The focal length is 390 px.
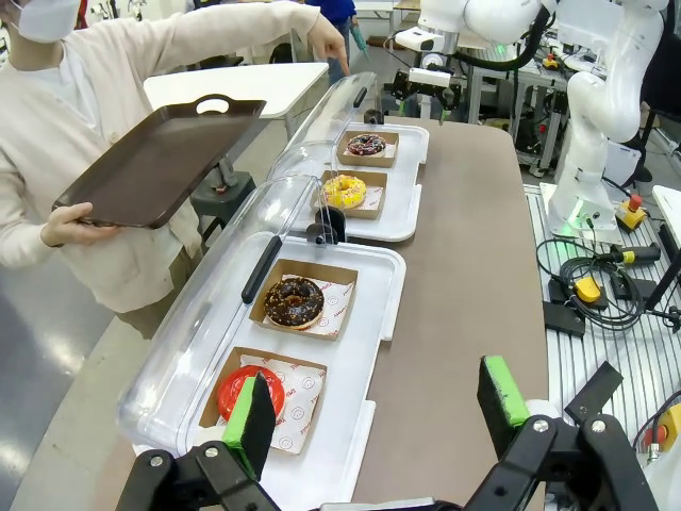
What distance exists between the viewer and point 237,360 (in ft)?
1.733

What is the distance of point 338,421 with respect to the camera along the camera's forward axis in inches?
18.74

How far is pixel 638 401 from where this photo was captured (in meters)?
0.571

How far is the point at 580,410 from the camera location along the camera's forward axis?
1.878 feet

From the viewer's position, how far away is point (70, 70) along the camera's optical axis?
445mm

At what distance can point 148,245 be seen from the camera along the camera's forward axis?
0.683m

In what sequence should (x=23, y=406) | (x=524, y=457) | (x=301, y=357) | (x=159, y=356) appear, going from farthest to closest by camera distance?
(x=23, y=406) → (x=301, y=357) → (x=159, y=356) → (x=524, y=457)

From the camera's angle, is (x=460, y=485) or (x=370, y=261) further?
(x=370, y=261)

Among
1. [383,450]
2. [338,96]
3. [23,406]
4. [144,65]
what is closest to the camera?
[383,450]

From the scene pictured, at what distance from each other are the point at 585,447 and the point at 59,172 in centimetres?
65.4

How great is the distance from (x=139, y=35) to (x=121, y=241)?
38.7cm

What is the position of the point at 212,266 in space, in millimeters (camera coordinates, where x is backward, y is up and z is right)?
(-455, -8, -156)

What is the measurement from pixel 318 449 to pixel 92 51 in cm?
70.5

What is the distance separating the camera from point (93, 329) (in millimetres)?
1657

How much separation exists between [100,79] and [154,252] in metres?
0.349

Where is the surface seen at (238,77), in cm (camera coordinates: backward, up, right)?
(-152.7, 80.5, -44.2)

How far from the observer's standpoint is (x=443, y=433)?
1.506ft

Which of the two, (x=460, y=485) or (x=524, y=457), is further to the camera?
(x=460, y=485)

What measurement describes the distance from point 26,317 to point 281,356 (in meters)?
2.145

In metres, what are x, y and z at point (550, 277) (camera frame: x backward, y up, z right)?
(-0.813, -0.040, 0.497)

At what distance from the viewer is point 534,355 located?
52.7 centimetres

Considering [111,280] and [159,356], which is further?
[111,280]

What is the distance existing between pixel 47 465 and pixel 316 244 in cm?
157.8
